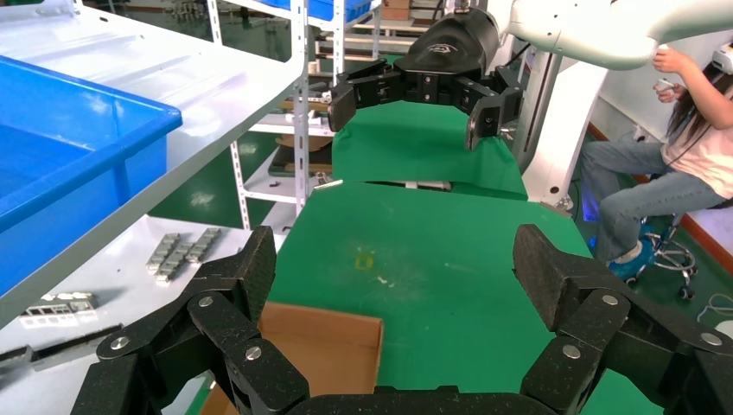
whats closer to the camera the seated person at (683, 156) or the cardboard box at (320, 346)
the cardboard box
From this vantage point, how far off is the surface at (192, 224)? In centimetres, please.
96.4 cm
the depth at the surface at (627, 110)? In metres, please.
3.168 m
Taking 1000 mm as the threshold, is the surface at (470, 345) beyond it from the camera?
nope
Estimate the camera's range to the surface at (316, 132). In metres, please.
1.526 m
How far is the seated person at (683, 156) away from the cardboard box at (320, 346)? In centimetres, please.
173.3 cm
